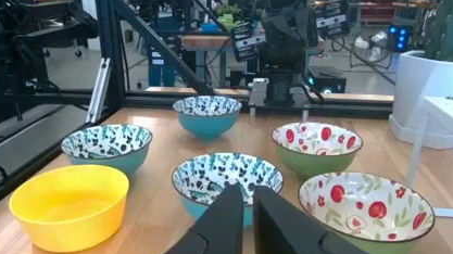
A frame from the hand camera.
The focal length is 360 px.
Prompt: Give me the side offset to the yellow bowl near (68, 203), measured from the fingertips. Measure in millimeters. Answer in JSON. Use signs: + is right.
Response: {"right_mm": -189}

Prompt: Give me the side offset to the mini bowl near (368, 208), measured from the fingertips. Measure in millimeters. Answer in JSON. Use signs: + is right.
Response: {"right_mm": 166}

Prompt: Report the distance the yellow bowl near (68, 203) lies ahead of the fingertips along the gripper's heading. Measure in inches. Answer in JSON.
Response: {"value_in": 11.6}

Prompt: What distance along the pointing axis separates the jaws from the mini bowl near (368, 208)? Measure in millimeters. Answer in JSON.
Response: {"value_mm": 257}

